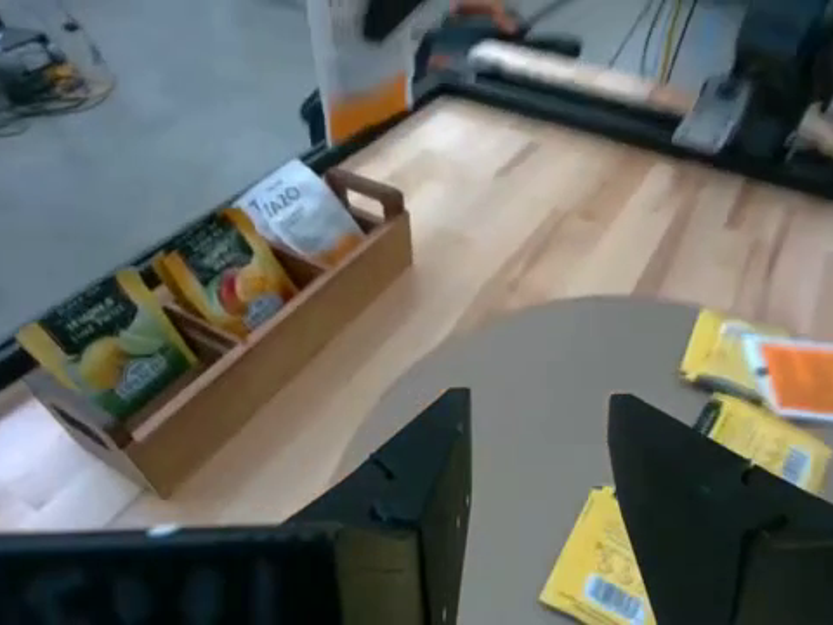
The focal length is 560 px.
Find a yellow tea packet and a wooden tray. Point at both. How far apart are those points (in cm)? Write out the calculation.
Yellow tea packet: pixel (106, 344), depth ≈ 31.5 cm
Wooden tray: pixel (153, 445), depth ≈ 28.9 cm
Offset across the image ≈ 6.7 cm
Depth offset = 31.5 - 28.9 = 2.6 cm
Total distance = √(offset across the image² + depth offset²) = √(6.7² + 2.6²) = 7.2 cm
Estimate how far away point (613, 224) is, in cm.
50.5
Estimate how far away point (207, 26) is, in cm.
311.4
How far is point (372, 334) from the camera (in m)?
0.401
